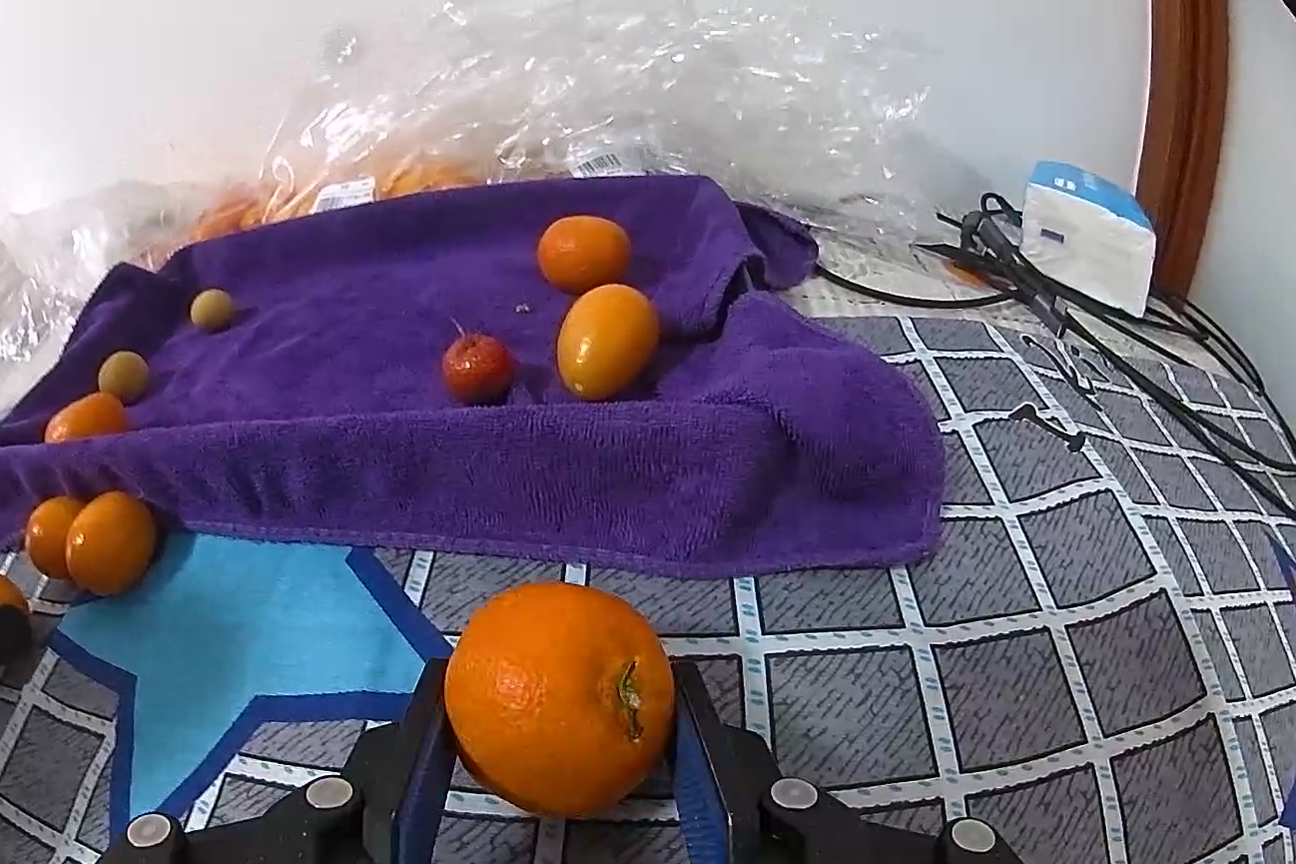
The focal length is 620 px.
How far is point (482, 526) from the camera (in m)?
0.16
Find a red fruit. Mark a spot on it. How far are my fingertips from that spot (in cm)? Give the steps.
Where the fingertips would meet: pixel (566, 690), depth ≈ 12.9 cm
Red fruit: pixel (479, 370), depth ≈ 19.2 cm
Ahead = object depth - fingertip depth = 19.2 - 12.9 = 6.3 cm
Right of the fingertips ≈ -2.7 cm
Down from the fingertips ≈ -8.5 cm
Distance = √(ahead² + right² + down²) = √(6.3² + (-2.7)² + (-8.5)²) = 10.9 cm
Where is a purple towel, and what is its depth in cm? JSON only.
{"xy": [768, 441], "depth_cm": 13.5}
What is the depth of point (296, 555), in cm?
17.2
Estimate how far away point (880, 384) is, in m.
0.14
